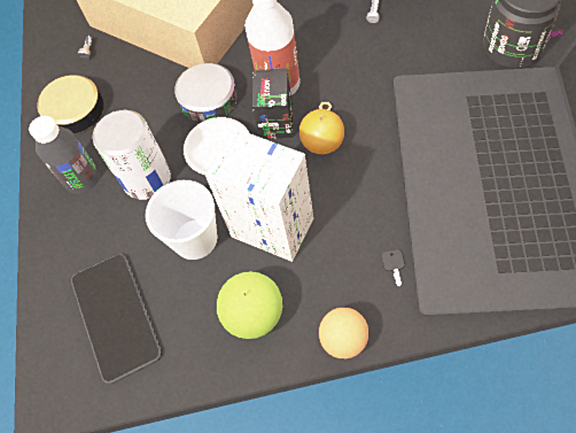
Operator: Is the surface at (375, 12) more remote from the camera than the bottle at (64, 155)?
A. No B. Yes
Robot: B. Yes
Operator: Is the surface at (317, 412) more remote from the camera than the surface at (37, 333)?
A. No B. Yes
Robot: B. Yes
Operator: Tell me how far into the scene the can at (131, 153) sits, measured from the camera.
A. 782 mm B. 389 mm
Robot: A. 782 mm
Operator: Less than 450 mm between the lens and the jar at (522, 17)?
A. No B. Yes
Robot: A. No
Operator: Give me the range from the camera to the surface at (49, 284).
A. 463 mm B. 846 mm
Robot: B. 846 mm
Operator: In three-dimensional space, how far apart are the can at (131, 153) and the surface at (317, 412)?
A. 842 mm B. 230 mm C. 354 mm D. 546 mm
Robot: A. 842 mm
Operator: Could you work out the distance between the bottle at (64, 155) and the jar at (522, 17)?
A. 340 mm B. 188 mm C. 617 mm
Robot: C. 617 mm
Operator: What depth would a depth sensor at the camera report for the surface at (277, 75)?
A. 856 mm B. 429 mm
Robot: A. 856 mm
